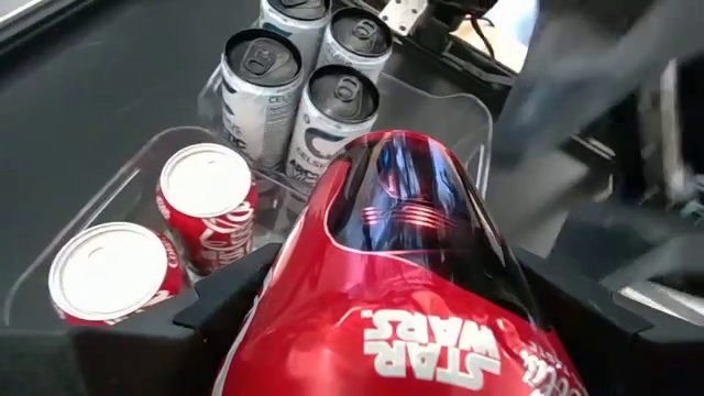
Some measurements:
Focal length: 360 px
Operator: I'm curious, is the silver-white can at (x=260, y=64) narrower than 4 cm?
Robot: No.
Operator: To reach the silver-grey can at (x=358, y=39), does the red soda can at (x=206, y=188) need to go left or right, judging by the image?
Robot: right
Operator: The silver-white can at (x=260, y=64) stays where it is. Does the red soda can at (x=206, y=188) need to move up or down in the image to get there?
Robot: up
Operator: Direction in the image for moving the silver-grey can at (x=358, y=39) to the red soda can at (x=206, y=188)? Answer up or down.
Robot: down
